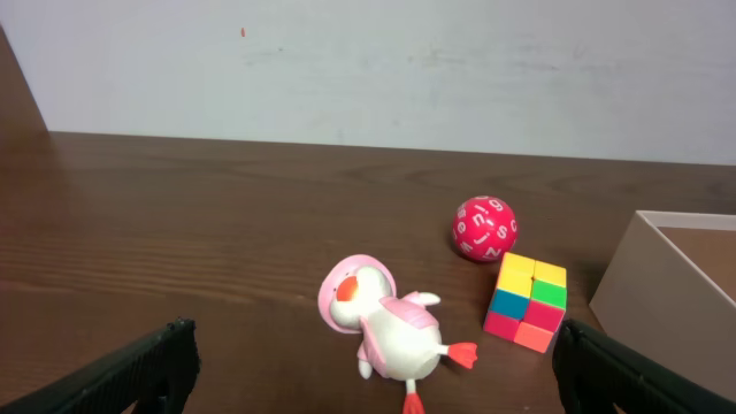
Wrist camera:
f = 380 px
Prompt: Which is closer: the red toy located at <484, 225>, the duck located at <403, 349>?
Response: The duck is nearer.

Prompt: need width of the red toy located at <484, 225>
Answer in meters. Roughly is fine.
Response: Somewhere near 0.06 meters.

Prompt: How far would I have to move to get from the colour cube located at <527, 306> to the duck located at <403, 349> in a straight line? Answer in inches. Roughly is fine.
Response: Best guess: 4 inches.

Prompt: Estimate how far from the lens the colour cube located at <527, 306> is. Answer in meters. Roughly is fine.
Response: About 0.27 meters.

